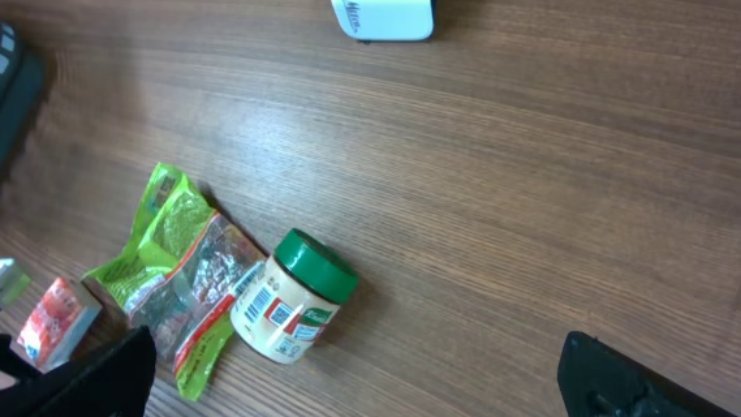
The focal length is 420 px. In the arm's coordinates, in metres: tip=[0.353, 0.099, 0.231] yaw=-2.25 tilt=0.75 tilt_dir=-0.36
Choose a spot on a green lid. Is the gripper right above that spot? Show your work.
Green lid: pixel (313, 262)
Going straight down, the gripper lands at: (447, 328)
Gap right in the picture ~ -0.085 m
Gap up in the picture ~ 0.045 m
Picture right, in the arm's axes = (cos(yaw), sin(yaw)) = (cos(-2.25), sin(-2.25)) = (-0.628, -0.778)
Picture up, in the arm's axes = (-sin(yaw), cos(yaw)) = (0.778, -0.628)
Move = gap right * picture right + gap up * picture up = -0.085 * (-0.628, -0.778) + 0.045 * (0.778, -0.628) = (0.088, 0.038) m
New position = tip + move = (0.353, 0.099) + (0.088, 0.038) = (0.441, 0.137) m
Length of the move = sqrt(0.088**2 + 0.038**2) = 0.096 m
Lined up (within 0.02 m)? 0.096 >= 0.02, so no
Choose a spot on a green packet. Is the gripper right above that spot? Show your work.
Green packet: pixel (180, 274)
Going straight down, the gripper lands at: (447, 328)
Gap right in the picture ~ -0.233 m
Gap up in the picture ~ 0.043 m
Picture right, in the arm's axes = (cos(yaw), sin(yaw)) = (cos(-2.25), sin(-2.25)) = (-0.628, -0.778)
Picture up, in the arm's axes = (-sin(yaw), cos(yaw)) = (0.778, -0.628)
Move = gap right * picture right + gap up * picture up = -0.233 * (-0.628, -0.778) + 0.043 * (0.778, -0.628) = (0.180, 0.154) m
New position = tip + move = (0.353, 0.099) + (0.180, 0.154) = (0.533, 0.253) m
Length of the move = sqrt(0.180**2 + 0.154**2) = 0.237 m
Lined up (within 0.02 m)? 0.237 >= 0.02, so no
